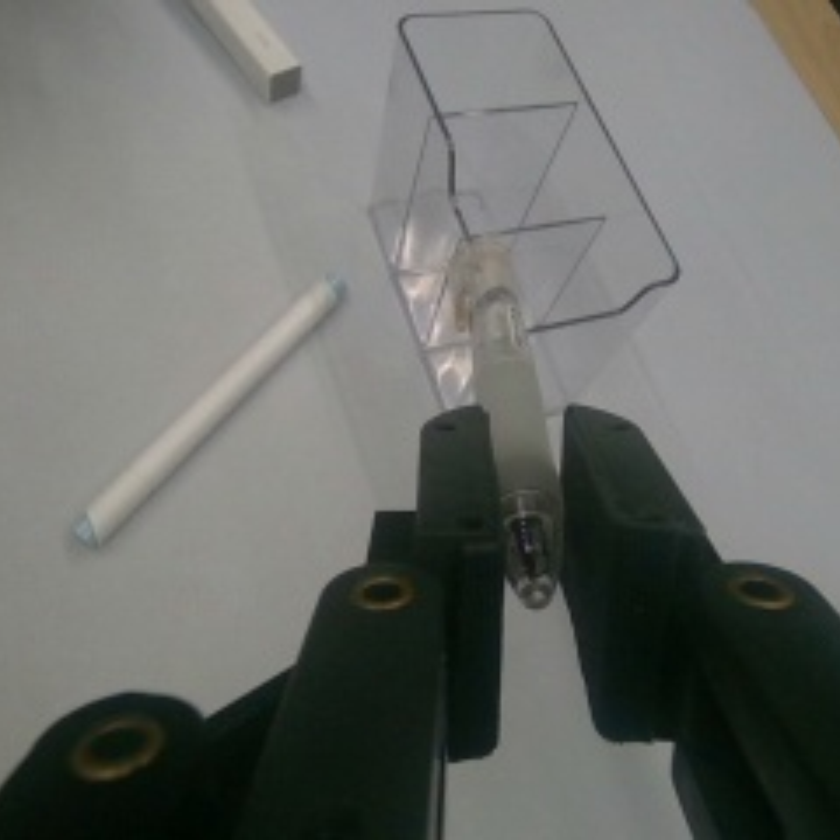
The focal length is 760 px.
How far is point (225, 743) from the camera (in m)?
0.061
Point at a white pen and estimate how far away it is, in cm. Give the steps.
Position in the image: (180, 439)
Edges: (81, 539), (341, 280)
Size in the image = sqrt((341 - 81)**2 + (539 - 280)**2) = 367 px
Actual size ~ 14.5 cm
Depth = focal length * actual size / size in the image = 760 * 14.5 / 367 = 30.0 cm
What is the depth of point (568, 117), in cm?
28.2
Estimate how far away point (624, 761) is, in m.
0.279
